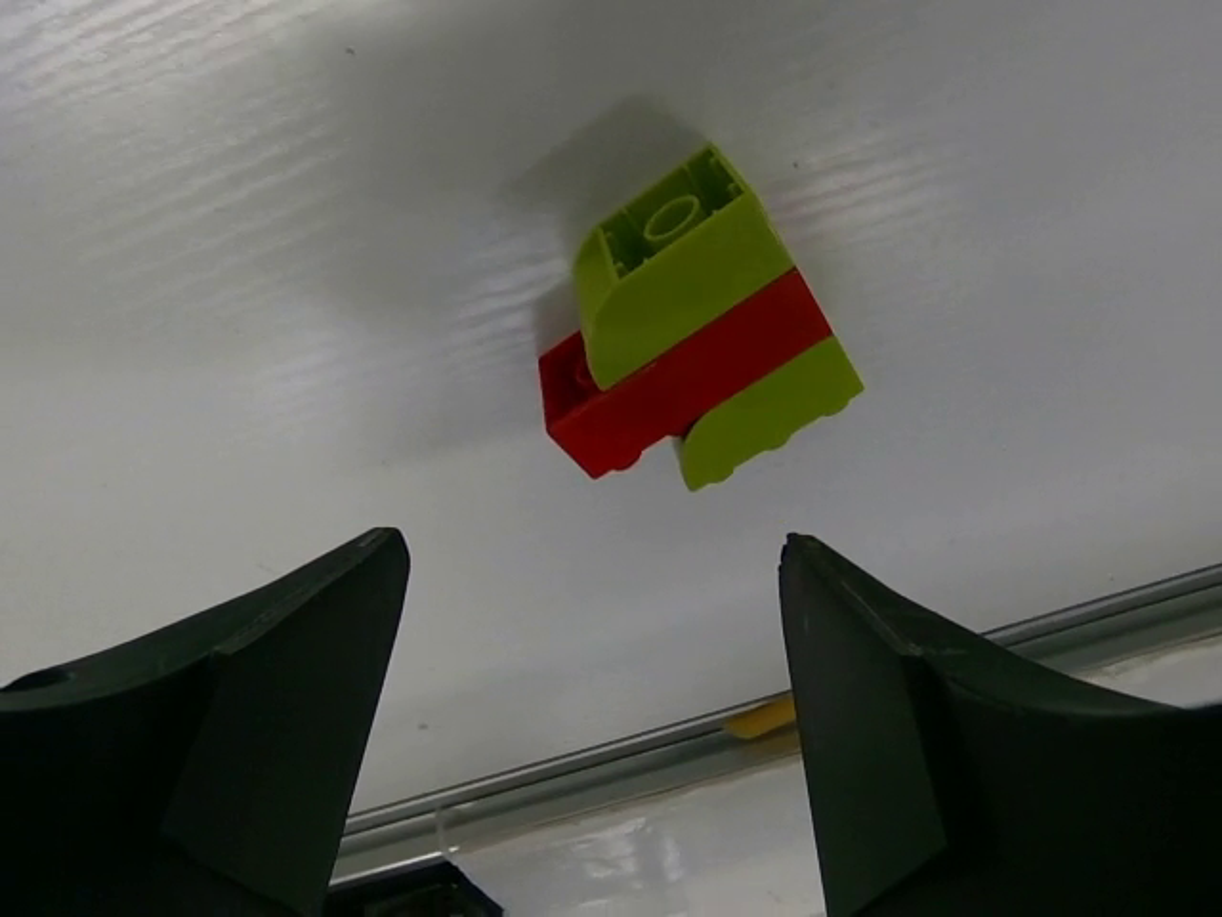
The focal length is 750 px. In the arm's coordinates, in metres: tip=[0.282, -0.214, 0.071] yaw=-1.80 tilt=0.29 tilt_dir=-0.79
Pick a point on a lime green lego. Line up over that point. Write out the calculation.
Lime green lego: pixel (694, 247)
Where the gripper would land: (565, 461)
Offset right in the image: about 0.026 m
Offset up in the image: about 0.049 m
Image right, in the arm's axes = (cos(yaw), sin(yaw)) = (cos(-1.80), sin(-1.80)) = (-0.227, -0.974)
Image up, in the arm's axes = (-sin(yaw), cos(yaw)) = (0.974, -0.227)
Move = offset right * image right + offset up * image up = 0.026 * (-0.227, -0.974) + 0.049 * (0.974, -0.227) = (0.042, -0.036) m
New position = tip + move = (0.282, -0.214) + (0.042, -0.036) = (0.324, -0.250) m
Length of the move = sqrt(0.042^2 + (-0.036)^2) = 0.055 m
Lined up before the move (within 0.02 m)? 0.055 >= 0.02, so no
